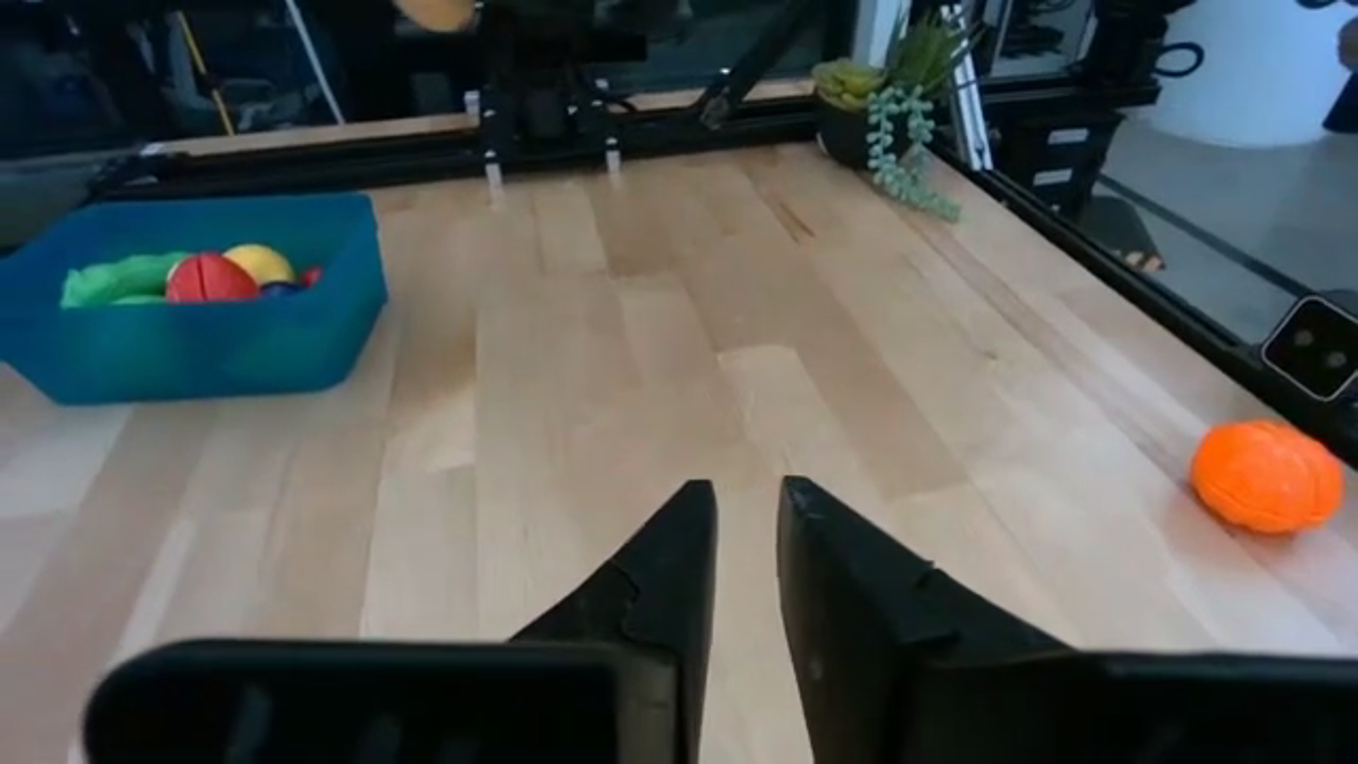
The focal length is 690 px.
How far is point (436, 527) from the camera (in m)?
0.313
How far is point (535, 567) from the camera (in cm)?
29.6
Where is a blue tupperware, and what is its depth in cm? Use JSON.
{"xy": [115, 353], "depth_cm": 35.7}
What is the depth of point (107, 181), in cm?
56.7
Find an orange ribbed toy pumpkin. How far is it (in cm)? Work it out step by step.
Pixel: (1265, 474)
Opposite edges: (1267, 421), (1267, 531)
Apparent size = 531 − 421 = 110 px
True size ≈ 4.8 cm
Distance = focal length × true size / apparent size = 690 × 4.8 / 110 = 30.1 cm
